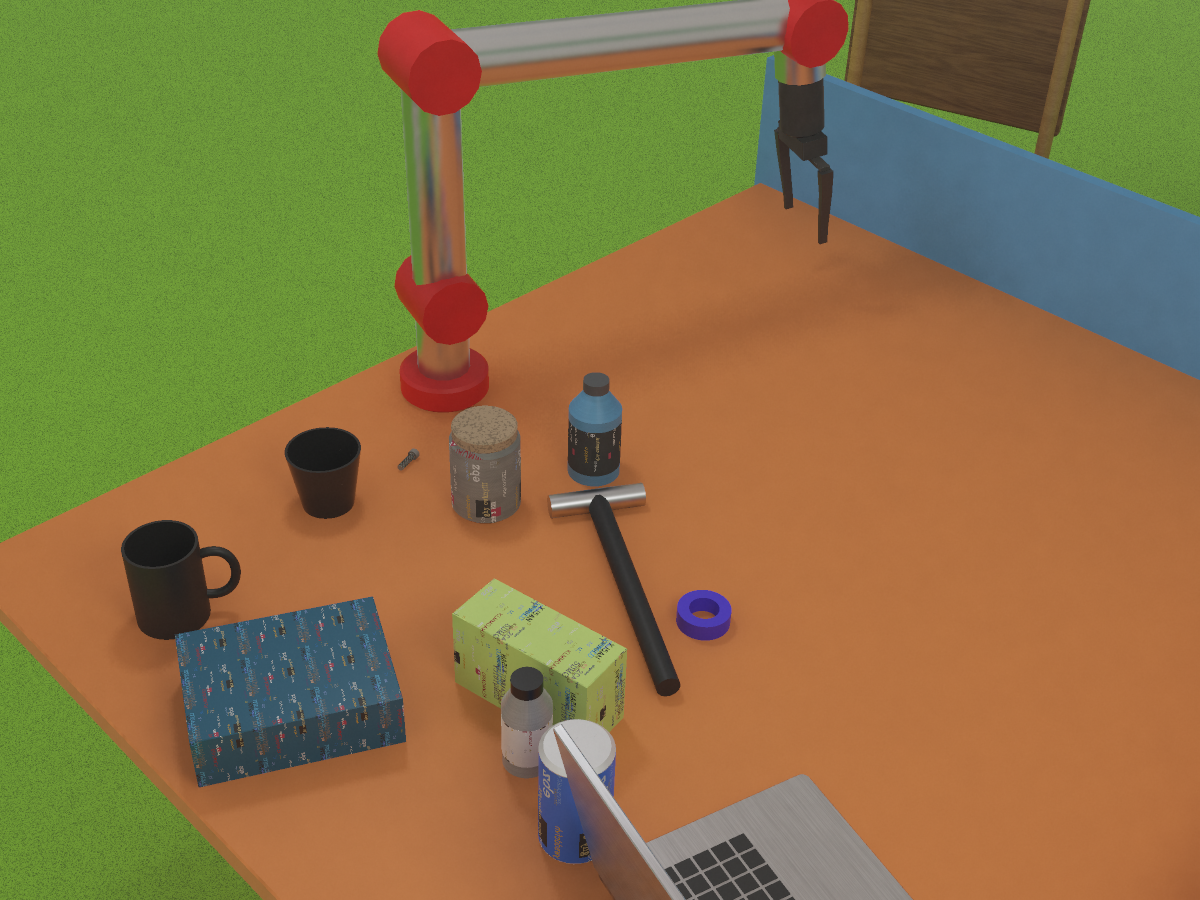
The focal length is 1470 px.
measured distance the hammer at pixel x=623, y=569 to the cup at pixel x=324, y=455 - 1.2 feet.
the cup at pixel x=324, y=455 distance to camera - 5.6 feet.
the box at pixel x=542, y=644 camera distance - 4.5 feet.
depth order the surface at x=957, y=101 vs the hammer at pixel x=623, y=569 - farther - The surface at x=957, y=101.
estimated depth of the surface at x=375, y=578 - 5.2 feet.
the surface at x=123, y=81 depth - 13.6 feet.
